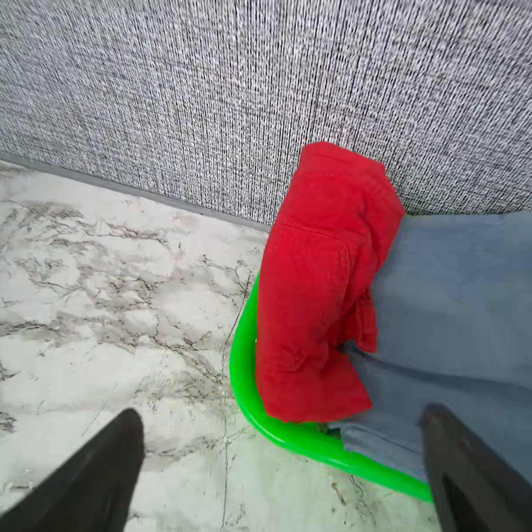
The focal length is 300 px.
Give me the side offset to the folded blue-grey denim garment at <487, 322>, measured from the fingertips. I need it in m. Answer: right: 0.211 m
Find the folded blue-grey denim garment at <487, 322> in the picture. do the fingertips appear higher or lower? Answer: lower
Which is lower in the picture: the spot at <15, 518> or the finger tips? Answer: the spot at <15, 518>
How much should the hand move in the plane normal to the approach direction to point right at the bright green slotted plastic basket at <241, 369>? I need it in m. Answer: left: 0.035 m / down: 0.102 m
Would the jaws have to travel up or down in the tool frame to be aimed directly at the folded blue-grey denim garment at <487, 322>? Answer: down
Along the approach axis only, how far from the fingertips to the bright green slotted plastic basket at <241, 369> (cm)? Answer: roughly 12.4 cm
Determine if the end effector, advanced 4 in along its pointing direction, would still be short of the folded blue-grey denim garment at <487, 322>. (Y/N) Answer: Y
